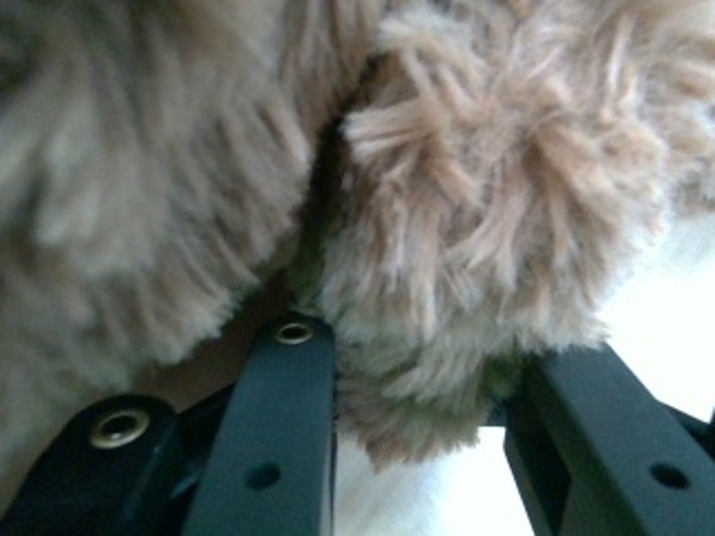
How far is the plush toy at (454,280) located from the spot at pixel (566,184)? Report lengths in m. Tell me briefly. ~0.020 m
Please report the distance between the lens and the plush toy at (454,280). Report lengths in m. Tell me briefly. About 0.069 m.
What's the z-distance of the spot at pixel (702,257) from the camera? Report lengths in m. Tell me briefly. Roughly 0.148 m.
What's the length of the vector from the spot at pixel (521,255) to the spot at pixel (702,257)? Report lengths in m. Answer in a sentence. It's about 0.117 m.
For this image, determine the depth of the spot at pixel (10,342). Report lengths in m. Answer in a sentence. It's 0.067 m away.
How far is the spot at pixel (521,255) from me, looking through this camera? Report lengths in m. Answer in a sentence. It's about 0.068 m away.
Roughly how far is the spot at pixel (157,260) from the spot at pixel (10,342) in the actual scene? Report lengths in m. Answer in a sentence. I'd say 0.022 m.
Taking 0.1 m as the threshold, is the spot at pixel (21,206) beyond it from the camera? no
